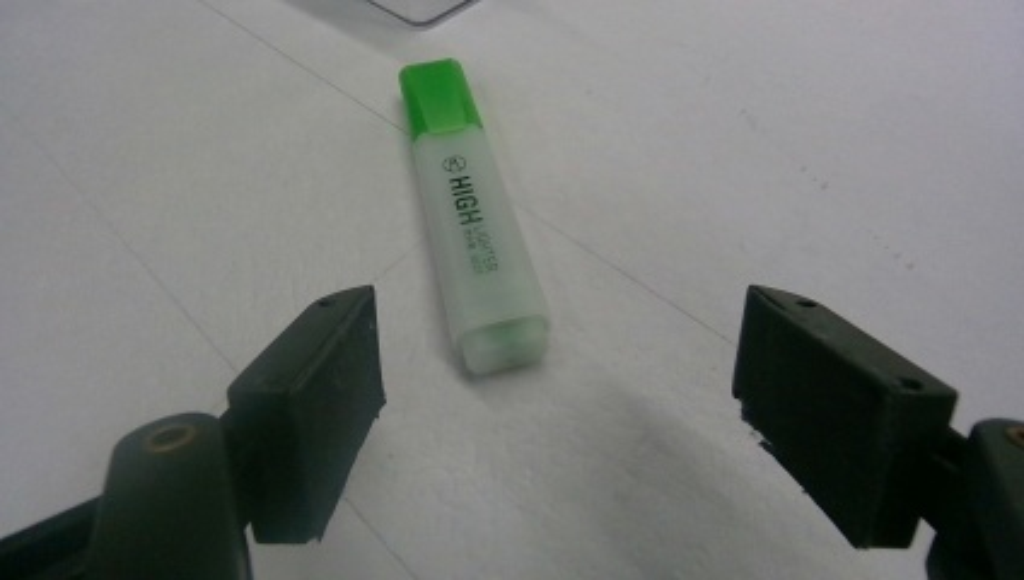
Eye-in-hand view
1. Find the true width of the green highlighter. Use millimeters. Digits only.
27
2. Find the depth of the green highlighter. Use millimeters. Digits only.
145
